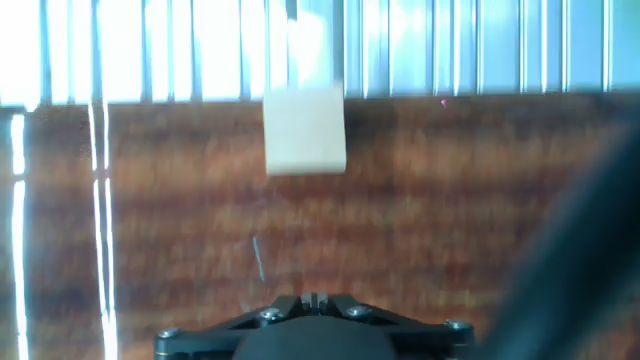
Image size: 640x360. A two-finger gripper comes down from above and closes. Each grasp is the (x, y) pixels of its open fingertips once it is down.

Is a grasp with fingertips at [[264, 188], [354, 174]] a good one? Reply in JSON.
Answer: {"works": false, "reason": "slips"}

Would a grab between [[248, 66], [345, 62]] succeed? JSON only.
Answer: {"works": false, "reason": "misses"}

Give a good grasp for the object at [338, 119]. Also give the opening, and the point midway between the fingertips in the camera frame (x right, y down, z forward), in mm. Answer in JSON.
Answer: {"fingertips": [[255, 131], [352, 127]], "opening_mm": 90, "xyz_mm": [-17, -43, 417]}

